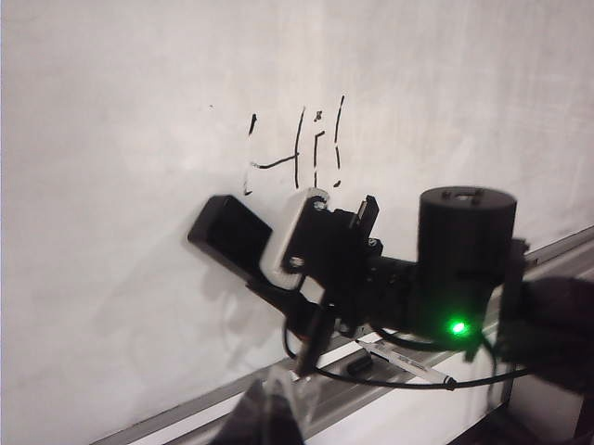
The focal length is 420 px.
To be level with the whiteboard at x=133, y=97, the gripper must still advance 10.0 in.
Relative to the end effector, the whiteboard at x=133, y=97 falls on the left.
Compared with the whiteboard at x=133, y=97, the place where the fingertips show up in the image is lower.
